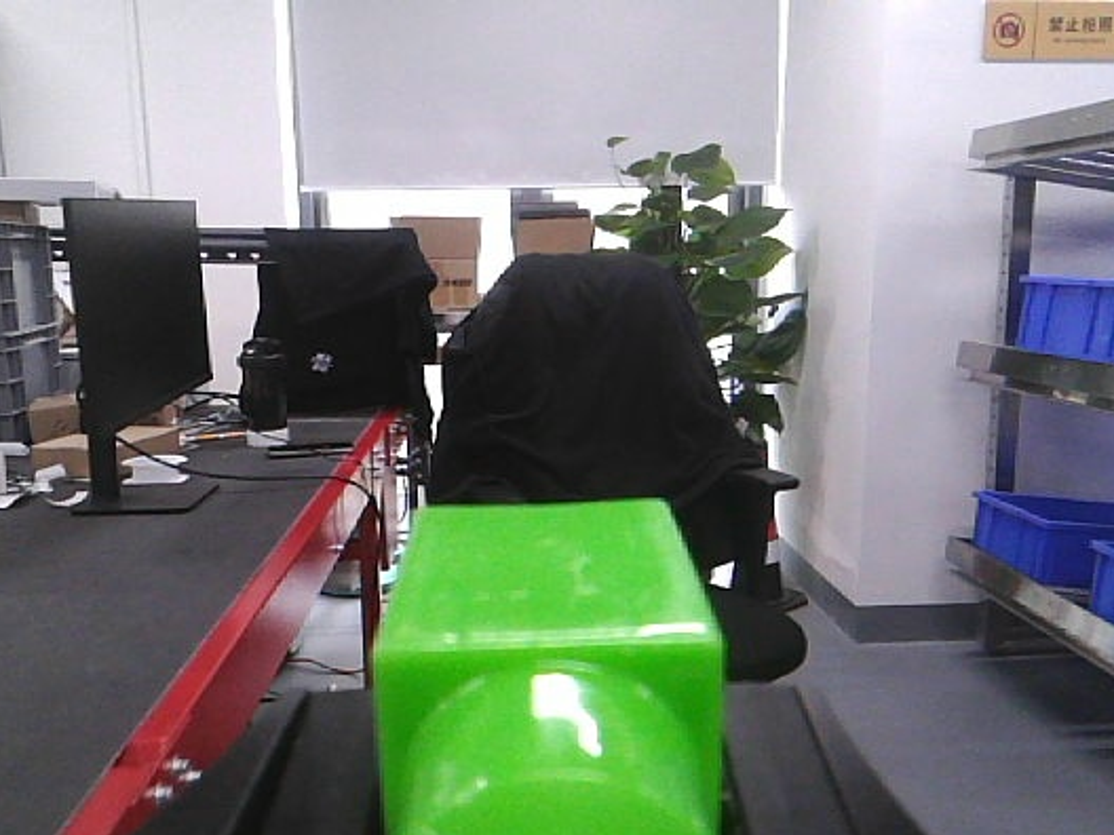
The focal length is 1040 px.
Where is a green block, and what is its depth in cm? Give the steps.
Location: (549, 648)
Edges: (382, 762), (720, 754)
Span in the image = sqrt((720 - 382)**2 + (762 - 754)**2) = 338 px
Physical span ~ 2.9 cm
Distance from the camera = focal length * physical span / span in the image = 1040 * 2.9 / 338 = 8.9 cm
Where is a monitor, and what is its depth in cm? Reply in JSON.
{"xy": [131, 251], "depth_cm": 148.1}
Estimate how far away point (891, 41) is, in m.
2.637
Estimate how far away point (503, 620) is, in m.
0.093
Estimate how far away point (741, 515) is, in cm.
215.2
